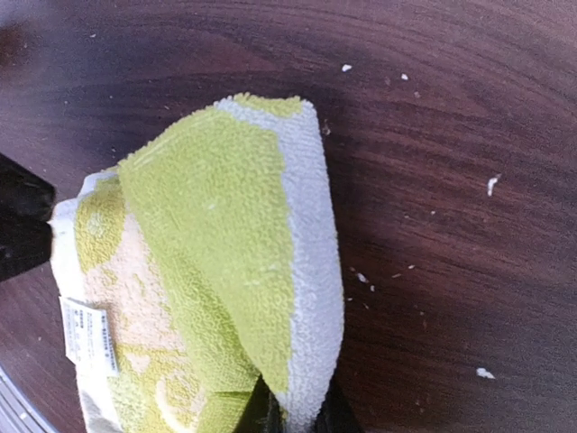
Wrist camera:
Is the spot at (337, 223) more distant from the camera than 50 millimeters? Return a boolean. True
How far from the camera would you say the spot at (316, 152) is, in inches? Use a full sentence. The range from the camera to the spot at (316, 152) is 3.1 inches.
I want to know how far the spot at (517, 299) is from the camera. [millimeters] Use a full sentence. The estimated depth of the spot at (517, 299) from the camera is 85 millimeters.
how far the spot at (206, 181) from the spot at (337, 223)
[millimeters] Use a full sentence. The segment joining the spot at (206, 181) and the spot at (337, 223) has a length of 47 millimeters.
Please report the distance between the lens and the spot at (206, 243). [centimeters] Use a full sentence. Along the camera's viewing axis, the spot at (206, 243) is 8.0 centimeters out.
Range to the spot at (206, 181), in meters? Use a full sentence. The distance from the camera to the spot at (206, 181) is 0.077 meters.
